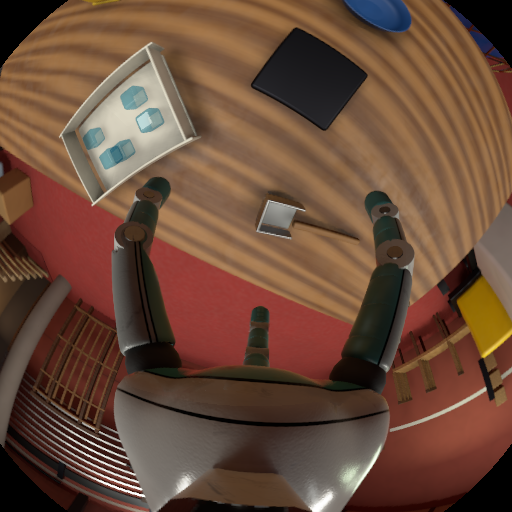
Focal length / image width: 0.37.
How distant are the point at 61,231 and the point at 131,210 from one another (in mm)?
2497

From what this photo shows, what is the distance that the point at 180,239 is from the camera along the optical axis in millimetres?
351

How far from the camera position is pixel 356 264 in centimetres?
35.9

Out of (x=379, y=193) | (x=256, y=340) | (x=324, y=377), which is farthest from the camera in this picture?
(x=324, y=377)

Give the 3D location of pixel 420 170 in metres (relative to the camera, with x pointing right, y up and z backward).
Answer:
(0.283, 0.147, -0.219)

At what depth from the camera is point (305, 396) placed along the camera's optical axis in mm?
26

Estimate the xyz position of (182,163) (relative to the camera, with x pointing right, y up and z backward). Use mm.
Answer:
(-114, 144, -259)

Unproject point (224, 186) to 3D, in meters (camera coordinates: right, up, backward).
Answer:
(-0.049, 0.108, -0.281)

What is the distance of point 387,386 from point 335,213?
14.073ft

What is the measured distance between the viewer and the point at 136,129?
8.34 inches

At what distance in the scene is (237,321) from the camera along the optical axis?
1940 millimetres

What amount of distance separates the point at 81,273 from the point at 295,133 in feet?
9.267

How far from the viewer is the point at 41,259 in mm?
1716

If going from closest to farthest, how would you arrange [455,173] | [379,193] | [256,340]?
1. [379,193]
2. [256,340]
3. [455,173]

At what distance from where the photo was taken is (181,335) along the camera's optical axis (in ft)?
7.657

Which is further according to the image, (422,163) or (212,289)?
(212,289)

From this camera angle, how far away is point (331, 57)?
0.135m

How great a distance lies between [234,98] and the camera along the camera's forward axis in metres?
0.196

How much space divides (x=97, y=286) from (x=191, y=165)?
2.603 metres

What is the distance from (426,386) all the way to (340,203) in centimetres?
298.1

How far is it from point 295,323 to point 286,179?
6.107 feet

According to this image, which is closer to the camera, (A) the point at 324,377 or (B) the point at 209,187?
(B) the point at 209,187

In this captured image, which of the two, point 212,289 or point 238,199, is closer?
point 238,199
